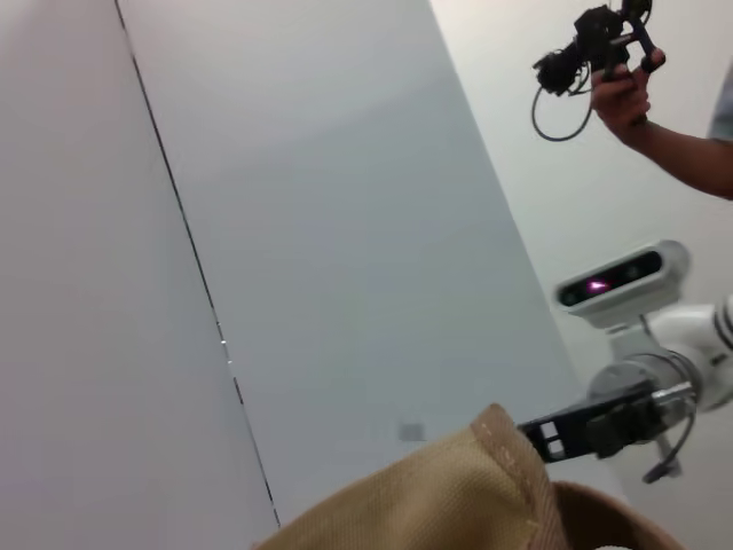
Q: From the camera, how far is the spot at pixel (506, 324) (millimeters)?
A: 833 mm
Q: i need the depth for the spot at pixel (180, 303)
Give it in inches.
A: 35.5 in
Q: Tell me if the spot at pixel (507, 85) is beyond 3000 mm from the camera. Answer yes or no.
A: No
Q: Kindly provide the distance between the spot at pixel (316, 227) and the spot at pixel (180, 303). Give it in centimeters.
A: 20.1 cm
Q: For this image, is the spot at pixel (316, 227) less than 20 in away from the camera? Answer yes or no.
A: No
